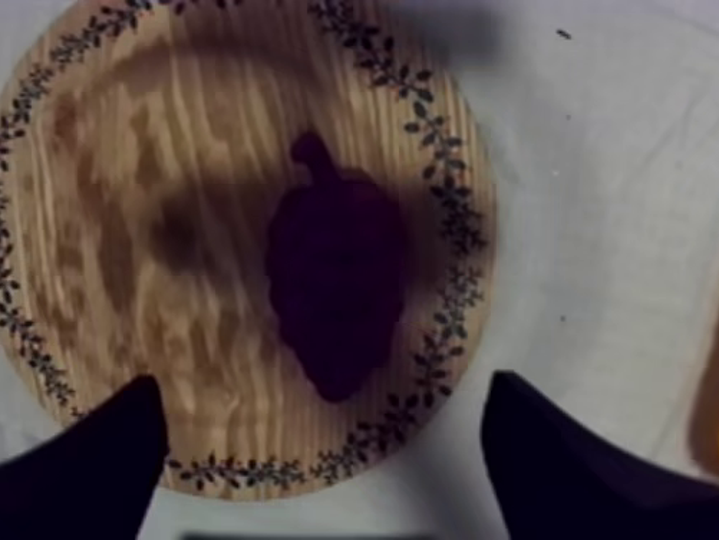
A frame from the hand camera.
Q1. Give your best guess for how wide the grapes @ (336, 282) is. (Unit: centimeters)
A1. That'd be about 6.3 cm.

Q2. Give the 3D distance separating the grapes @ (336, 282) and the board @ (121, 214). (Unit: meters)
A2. Roughly 0.136 m in a straight line.

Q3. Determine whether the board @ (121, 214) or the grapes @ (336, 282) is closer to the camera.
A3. The grapes is in front.

